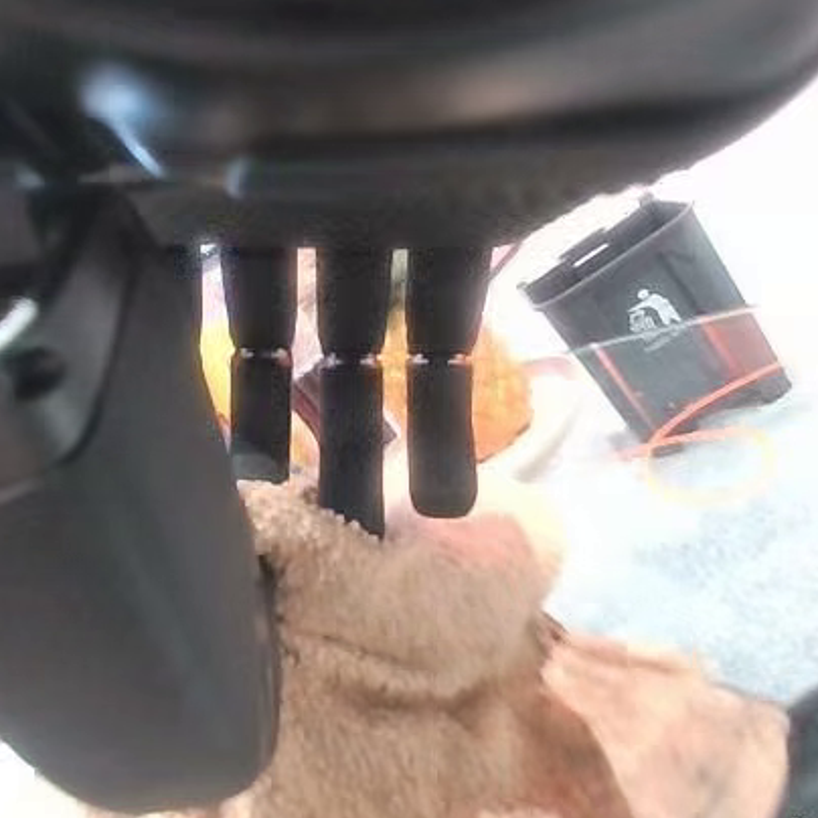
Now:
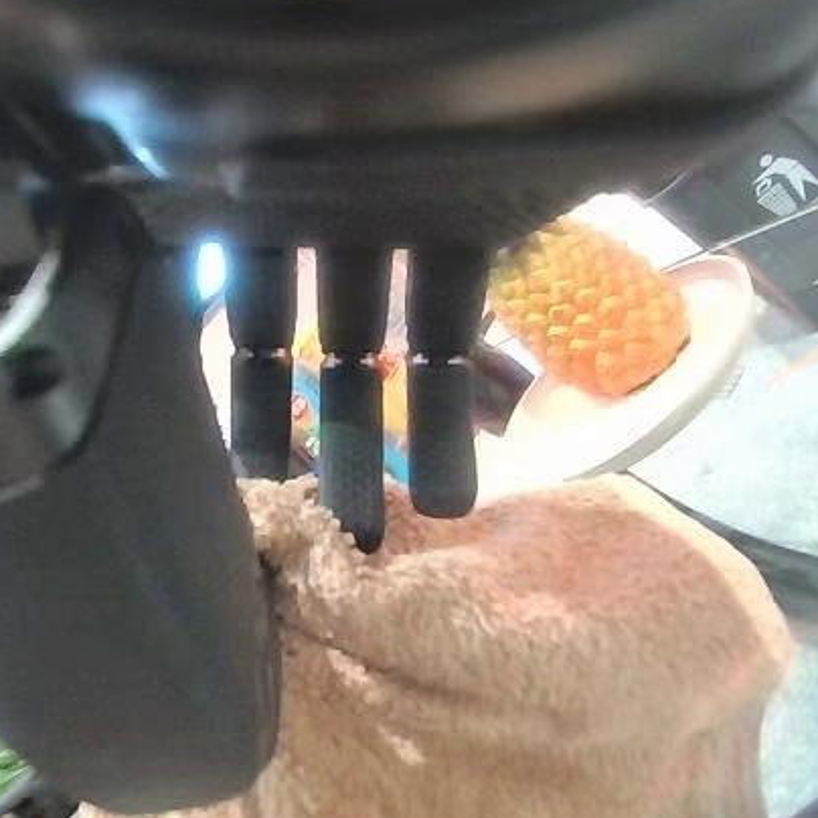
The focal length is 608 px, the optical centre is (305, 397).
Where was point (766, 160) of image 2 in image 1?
[643, 294]
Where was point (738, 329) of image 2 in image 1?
[564, 422]
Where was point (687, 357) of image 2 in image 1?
[522, 441]
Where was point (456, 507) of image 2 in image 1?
on the gripper
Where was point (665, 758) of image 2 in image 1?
[274, 755]
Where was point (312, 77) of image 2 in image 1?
on the gripper
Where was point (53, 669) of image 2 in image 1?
on the gripper
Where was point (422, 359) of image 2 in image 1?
on the gripper
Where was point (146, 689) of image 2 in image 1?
on the gripper
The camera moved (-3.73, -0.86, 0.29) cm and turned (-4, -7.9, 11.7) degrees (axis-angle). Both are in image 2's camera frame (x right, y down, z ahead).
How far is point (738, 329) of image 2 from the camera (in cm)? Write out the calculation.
In image 1: (564, 422)
Lens distortion: small
Corrected for the turn = (564, 422) rotated by (4, 7.9, -11.7) degrees = (665, 314)
Shift in x = 665 - 738 = -73 px
Pixels from centre = 665 - 305 = 360 px
Depth = (focal length × move right - pixels from centre × move ahead) / shift = (608 × (-3.73) - 360 × 0.29) / (-73) = (-2267.84 - 104.4) / (-73) = -2372.24 / (-73) = 32.5 cm
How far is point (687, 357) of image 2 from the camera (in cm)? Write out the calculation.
In image 1: (522, 441)
Lens distortion: small
Corrected for the turn = (522, 441) rotated by (4, 7.9, -11.7) degrees = (622, 344)
Shift in x = 622 - 687 = -65 px
Pixels from centre = 622 - 305 = 317 px
Depth = (focal length × move right - pixels from centre × move ahead) / shift = (608 × (-3.73) - 317 × 0.29) / (-65) = (-2267.84 - 91.93) / (-65) = -2359.77 / (-65) = 36.3 cm
